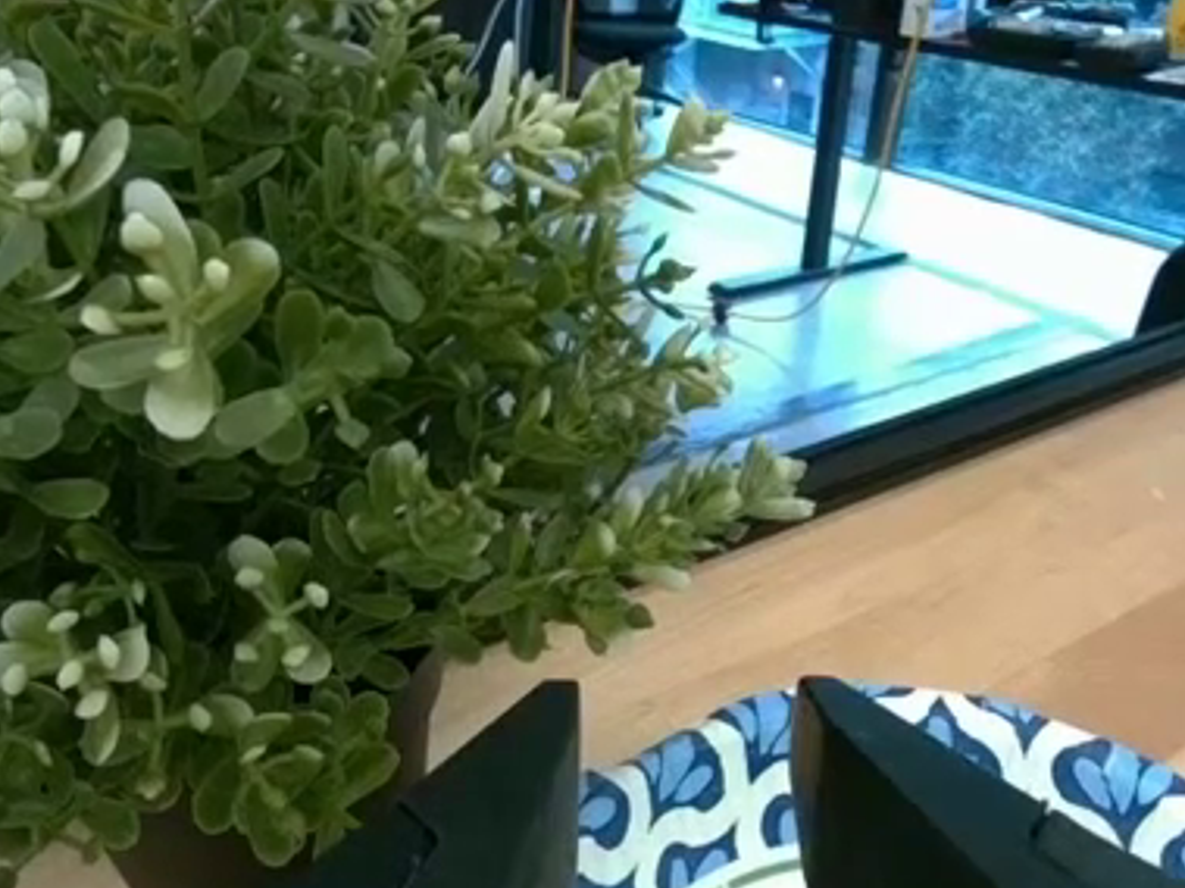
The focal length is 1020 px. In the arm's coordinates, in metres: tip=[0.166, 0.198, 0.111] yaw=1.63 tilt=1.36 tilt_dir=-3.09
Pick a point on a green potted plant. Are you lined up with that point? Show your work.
Green potted plant: at (136, 389)
Going straight down, the gripper lands: below the image
Error right in the image ≈ -0.057 m
Error up in the image ≈ 0.009 m
Image right, in the arm's axes = (cos(yaw), sin(yaw)) = (cos(1.63), sin(1.63)) = (-0.059, 0.998)
Image up, in the arm's axes = (-sin(yaw), cos(yaw)) = (-0.998, -0.059)
Move = error right × image right + error up × image up = -0.057 × (-0.059, 0.998) + 0.009 × (-0.998, -0.059) = (-0.006, -0.057) m
New position = tip + move = (0.166, 0.198) + (-0.006, -0.057) = (0.160, 0.141) m
Distance to move = √((-0.006)² + (-0.057)²) = 0.057 m
Lined up (within 0.02 m)? 0.057 ≥ 0.02, so no
